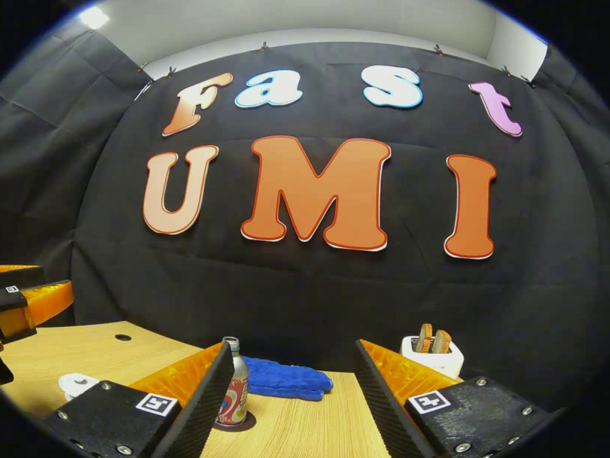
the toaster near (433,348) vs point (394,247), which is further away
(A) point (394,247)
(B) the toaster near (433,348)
(A) point (394,247)
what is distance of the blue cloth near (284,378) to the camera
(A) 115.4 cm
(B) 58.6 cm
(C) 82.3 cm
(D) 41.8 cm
(D) 41.8 cm
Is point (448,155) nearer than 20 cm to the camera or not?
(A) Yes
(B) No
(B) No
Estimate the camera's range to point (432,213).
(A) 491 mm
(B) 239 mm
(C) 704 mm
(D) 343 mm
(A) 491 mm
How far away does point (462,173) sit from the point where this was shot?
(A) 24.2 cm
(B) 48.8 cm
(B) 48.8 cm
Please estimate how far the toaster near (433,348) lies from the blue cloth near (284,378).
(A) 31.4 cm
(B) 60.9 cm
(A) 31.4 cm
